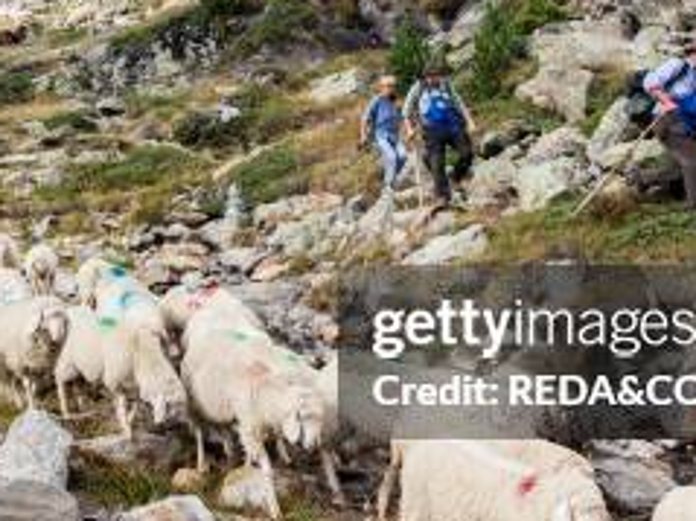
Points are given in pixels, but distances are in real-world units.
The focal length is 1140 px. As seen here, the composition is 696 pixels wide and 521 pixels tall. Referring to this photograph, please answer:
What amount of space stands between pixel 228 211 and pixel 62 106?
14.0 meters

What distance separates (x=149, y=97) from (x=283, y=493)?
24.6 metres

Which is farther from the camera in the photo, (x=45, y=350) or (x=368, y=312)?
(x=368, y=312)

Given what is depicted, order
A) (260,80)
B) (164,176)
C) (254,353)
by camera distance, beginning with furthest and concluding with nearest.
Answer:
(260,80)
(164,176)
(254,353)

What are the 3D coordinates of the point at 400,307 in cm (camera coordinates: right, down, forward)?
(61, 56, 1447)

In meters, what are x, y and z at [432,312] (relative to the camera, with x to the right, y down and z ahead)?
(0.97, 0.61, 14.10)

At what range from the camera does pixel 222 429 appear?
33.7ft

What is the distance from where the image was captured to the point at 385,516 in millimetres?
9246

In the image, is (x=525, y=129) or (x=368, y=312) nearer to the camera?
(x=368, y=312)

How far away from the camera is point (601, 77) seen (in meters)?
19.5

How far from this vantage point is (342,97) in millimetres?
28038

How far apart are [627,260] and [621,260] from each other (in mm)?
63

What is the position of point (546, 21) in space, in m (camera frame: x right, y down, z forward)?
(4.34, -5.32, 25.91)

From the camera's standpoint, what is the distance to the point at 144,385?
33.4ft

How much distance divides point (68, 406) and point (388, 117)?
8.08 m

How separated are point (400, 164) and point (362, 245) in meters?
1.62

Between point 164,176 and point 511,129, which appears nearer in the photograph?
point 511,129

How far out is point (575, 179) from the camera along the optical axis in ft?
52.6

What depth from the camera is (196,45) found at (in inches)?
1455

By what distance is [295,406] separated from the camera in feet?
30.0

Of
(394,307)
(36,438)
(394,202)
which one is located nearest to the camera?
(36,438)

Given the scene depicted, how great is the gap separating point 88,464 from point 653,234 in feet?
25.1

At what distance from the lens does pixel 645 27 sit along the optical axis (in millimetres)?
22479
